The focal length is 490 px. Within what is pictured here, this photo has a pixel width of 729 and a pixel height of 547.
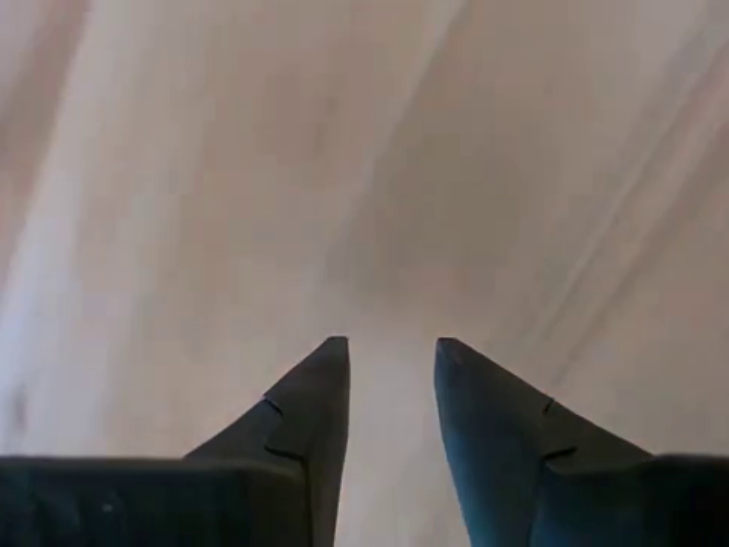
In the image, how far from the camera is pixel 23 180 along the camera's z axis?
14.4 cm

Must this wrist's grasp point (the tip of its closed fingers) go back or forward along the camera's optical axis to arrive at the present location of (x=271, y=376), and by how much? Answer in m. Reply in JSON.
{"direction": "forward", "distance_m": 0.032}

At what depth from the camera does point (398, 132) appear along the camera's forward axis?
0.121m

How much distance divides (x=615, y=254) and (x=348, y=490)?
0.321ft

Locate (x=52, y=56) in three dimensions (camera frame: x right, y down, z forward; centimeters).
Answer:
(-8.7, -6.0, 13.4)

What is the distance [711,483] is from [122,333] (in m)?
0.150

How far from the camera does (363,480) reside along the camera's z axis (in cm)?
14.3

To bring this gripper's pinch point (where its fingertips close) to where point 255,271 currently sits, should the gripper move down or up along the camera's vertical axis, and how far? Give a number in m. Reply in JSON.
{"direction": "up", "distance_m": 0.021}

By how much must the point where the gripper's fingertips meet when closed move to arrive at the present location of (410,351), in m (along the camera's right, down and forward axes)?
(0.005, 0.001, 0.022)

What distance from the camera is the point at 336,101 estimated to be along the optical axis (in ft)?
0.400

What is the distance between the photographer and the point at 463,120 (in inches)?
4.61

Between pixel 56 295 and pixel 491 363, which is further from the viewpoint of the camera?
pixel 56 295

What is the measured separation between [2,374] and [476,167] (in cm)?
16.6

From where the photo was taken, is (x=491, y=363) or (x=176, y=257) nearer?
(x=491, y=363)

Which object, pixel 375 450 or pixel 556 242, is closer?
pixel 556 242

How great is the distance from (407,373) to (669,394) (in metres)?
0.064

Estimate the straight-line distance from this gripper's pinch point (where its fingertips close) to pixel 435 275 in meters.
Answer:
0.028

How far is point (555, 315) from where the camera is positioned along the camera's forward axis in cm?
12.3

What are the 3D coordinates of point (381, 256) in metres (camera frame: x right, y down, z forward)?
(0.004, -0.004, 0.128)

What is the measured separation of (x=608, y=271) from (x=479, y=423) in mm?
61

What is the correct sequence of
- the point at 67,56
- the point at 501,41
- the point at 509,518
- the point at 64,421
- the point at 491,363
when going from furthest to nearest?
the point at 64,421 → the point at 67,56 → the point at 501,41 → the point at 491,363 → the point at 509,518

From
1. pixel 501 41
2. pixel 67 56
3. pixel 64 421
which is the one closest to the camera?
pixel 501 41

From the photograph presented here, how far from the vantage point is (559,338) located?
0.124 m

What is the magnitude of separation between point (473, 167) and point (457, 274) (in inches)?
1.04

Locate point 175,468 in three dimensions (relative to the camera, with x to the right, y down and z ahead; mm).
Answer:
(-14, 14, 35)

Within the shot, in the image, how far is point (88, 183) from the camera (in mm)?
140

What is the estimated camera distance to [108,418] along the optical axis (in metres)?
0.156
